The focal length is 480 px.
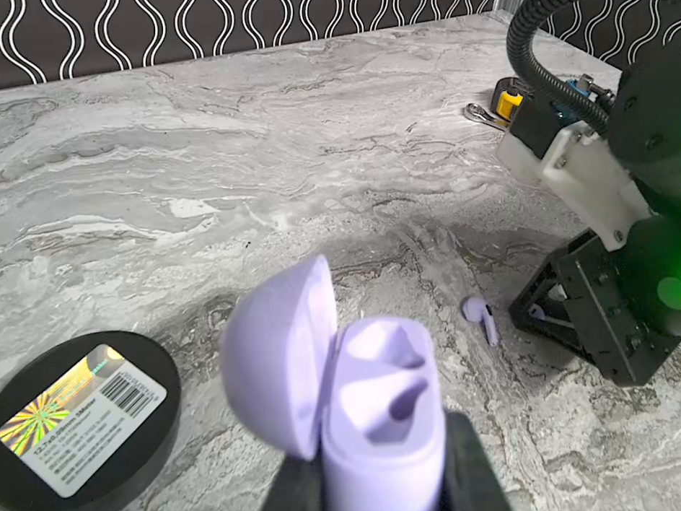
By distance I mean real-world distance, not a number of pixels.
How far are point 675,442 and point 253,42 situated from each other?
59.0cm

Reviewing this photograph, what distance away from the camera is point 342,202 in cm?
40.9

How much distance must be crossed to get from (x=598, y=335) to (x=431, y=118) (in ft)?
1.09

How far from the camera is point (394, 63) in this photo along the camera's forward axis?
0.60m

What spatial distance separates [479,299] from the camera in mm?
336

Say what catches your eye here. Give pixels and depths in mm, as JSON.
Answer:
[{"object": "lilac case", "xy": [385, 510], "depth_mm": 75}, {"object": "black puck", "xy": [78, 431], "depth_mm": 252}]

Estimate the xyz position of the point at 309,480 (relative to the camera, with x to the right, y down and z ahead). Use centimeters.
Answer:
(-0.4, 3.0, 7.8)

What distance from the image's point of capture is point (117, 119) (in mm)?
454

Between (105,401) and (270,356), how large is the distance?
8.26 inches

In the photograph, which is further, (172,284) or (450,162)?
(450,162)

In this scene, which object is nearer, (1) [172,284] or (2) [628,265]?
(2) [628,265]

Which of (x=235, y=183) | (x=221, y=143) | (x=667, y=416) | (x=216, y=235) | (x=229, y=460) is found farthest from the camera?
(x=221, y=143)

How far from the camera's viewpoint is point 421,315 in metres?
0.34

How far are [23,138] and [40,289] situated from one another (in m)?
0.17

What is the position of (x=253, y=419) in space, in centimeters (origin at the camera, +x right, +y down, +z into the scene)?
(-1.3, 2.3, 8.4)

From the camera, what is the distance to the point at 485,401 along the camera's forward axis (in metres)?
0.30

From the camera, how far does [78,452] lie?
245mm

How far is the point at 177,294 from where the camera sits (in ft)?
1.09
